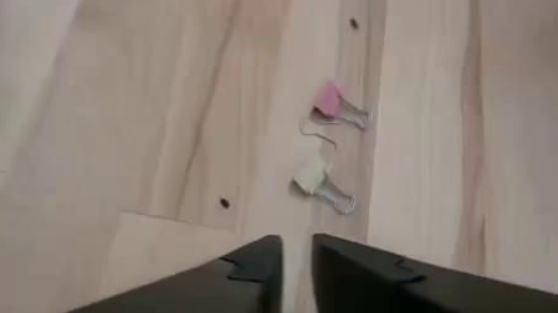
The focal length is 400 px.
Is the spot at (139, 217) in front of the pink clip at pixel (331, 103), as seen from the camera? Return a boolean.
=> true
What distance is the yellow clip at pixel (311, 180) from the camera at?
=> ~6.3 in
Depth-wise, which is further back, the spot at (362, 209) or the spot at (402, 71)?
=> the spot at (402, 71)
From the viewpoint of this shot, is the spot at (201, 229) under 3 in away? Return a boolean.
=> false
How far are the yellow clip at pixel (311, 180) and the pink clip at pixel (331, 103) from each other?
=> ~1.4 in
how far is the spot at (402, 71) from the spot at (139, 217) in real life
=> ~5.1 in
